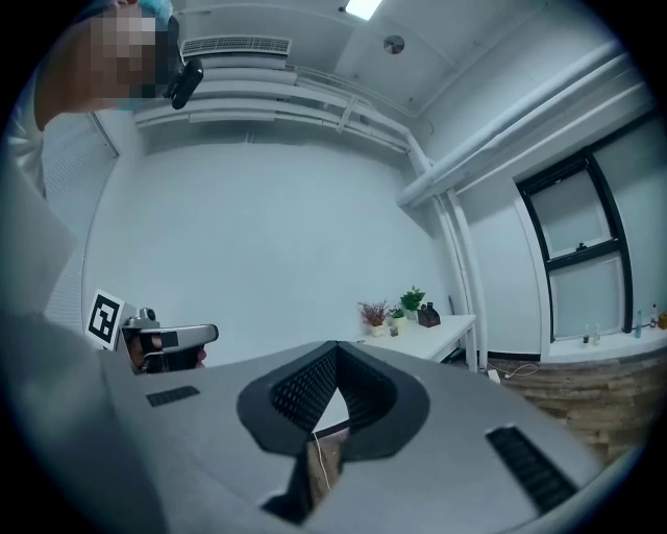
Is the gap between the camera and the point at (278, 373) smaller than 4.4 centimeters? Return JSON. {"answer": false}
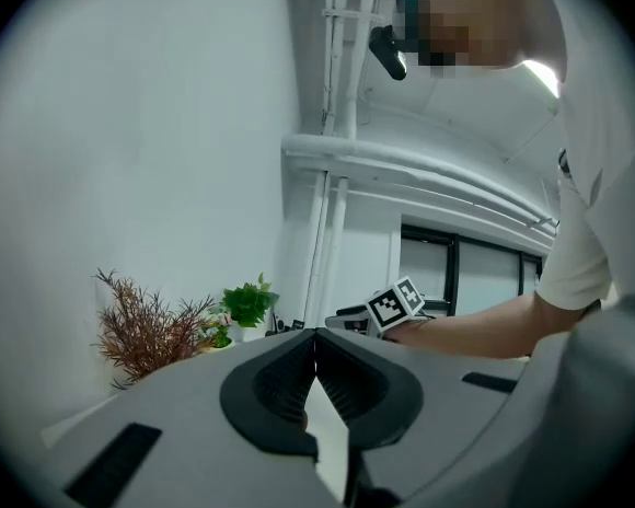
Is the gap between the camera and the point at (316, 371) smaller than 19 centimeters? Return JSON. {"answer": true}
